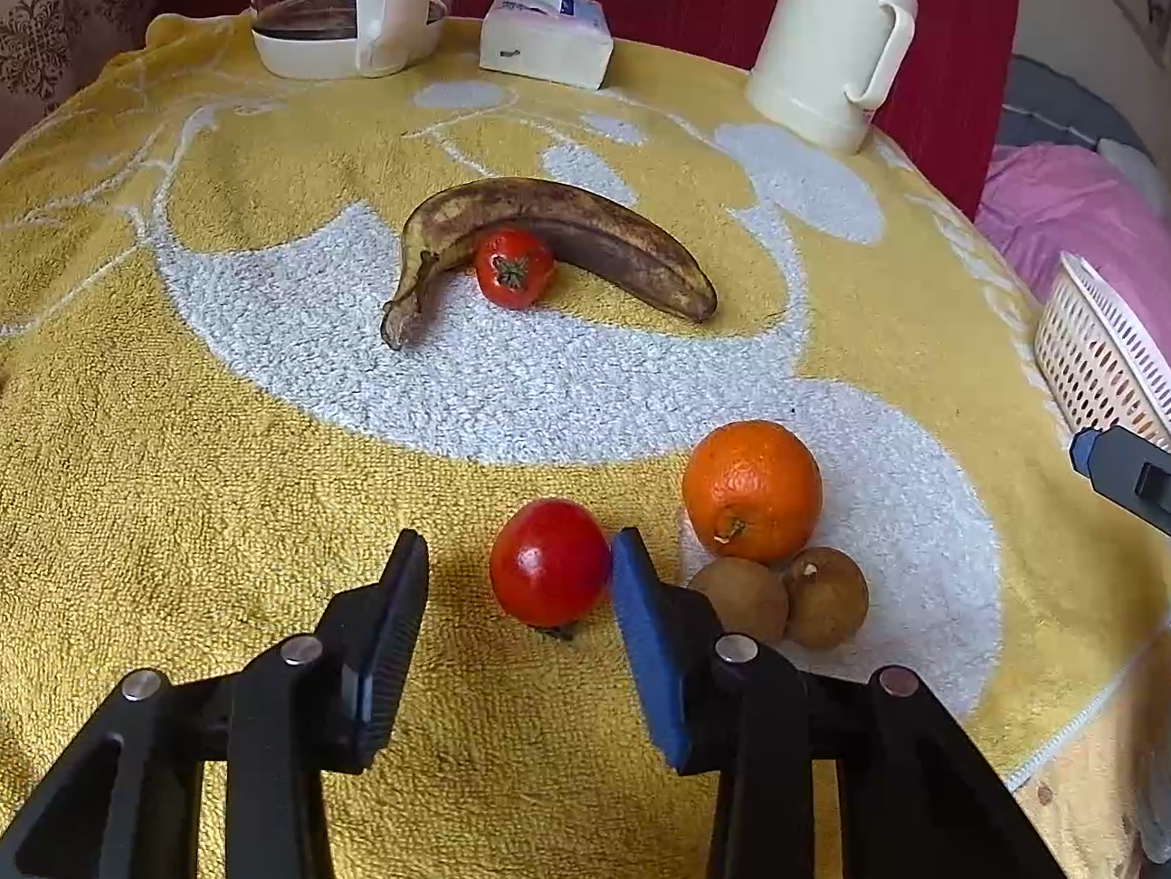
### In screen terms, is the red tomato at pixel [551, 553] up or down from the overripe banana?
Down.

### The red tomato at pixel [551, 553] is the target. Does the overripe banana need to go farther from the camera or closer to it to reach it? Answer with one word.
Closer.

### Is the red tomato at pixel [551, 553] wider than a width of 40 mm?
No.

